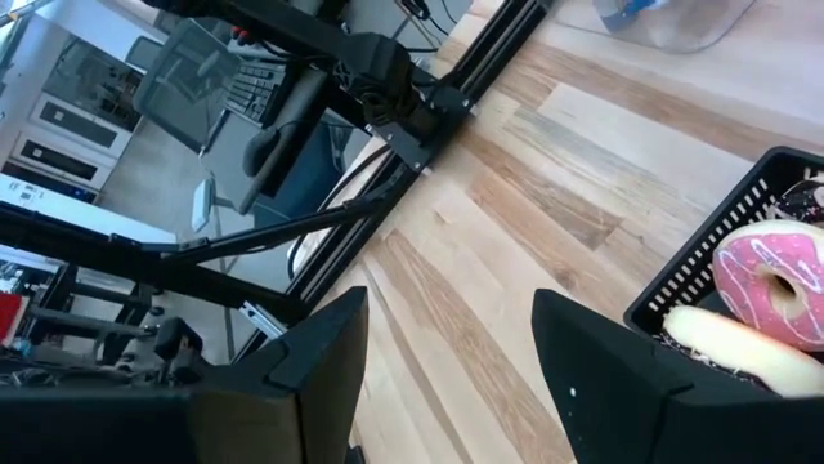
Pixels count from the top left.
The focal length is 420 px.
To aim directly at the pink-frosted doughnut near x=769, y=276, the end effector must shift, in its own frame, down.
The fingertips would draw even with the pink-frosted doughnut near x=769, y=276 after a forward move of 0.139 m.
